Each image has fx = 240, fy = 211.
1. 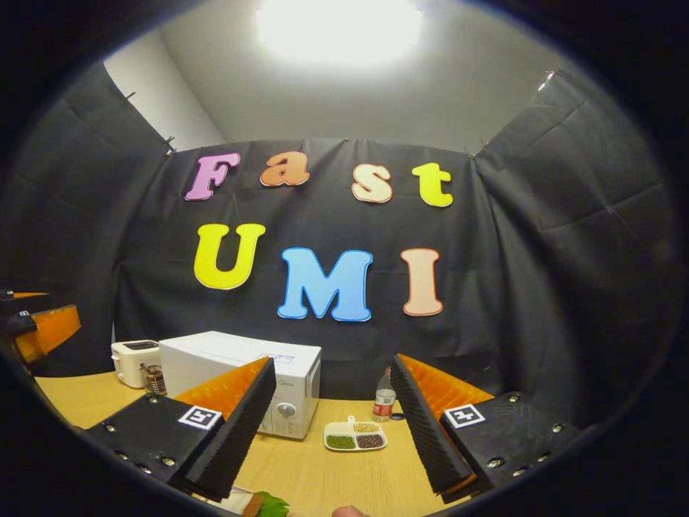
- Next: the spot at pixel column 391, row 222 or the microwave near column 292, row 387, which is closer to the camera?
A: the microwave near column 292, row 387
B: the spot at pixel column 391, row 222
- A
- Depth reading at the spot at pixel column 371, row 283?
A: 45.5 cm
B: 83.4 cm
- B
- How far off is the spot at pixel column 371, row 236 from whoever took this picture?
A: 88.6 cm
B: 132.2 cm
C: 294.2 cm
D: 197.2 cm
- A
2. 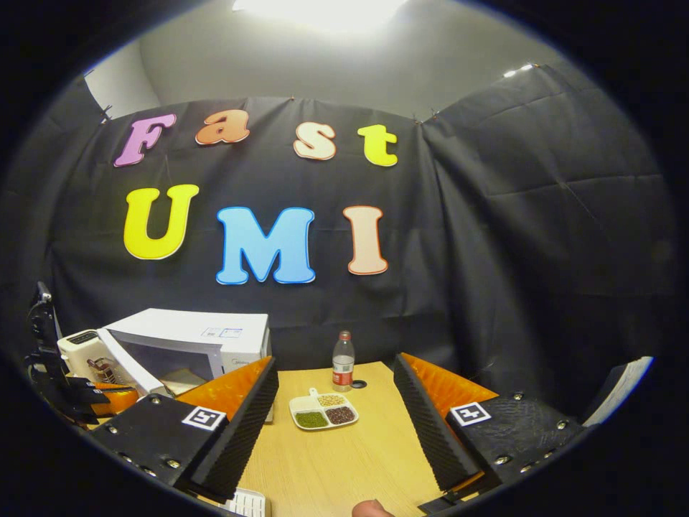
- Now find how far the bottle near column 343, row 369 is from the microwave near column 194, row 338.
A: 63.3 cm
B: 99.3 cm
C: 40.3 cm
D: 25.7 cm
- C
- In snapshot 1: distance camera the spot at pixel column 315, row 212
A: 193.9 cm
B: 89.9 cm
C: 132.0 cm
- B
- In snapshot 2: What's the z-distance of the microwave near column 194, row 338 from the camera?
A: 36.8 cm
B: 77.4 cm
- A
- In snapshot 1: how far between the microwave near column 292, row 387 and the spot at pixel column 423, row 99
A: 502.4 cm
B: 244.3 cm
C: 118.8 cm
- B
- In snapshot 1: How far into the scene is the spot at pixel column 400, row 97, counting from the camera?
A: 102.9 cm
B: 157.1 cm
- B
